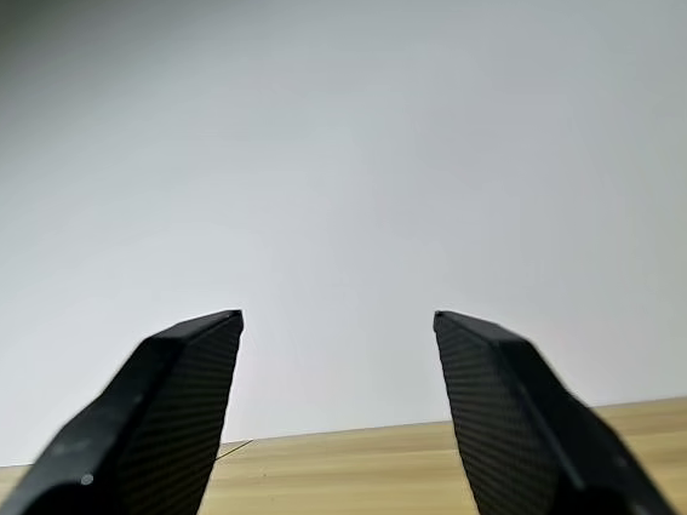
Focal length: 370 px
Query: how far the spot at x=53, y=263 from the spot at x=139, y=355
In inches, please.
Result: They're about 40 in apart.
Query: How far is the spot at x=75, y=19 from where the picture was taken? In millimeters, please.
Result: 894 mm or so.
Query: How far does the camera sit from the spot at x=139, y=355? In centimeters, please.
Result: Estimated at 6 cm.
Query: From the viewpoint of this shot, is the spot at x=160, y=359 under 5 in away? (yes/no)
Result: Yes
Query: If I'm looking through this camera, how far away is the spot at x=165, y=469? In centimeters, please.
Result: Roughly 6 cm from the viewpoint.
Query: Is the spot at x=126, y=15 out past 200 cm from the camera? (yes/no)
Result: No
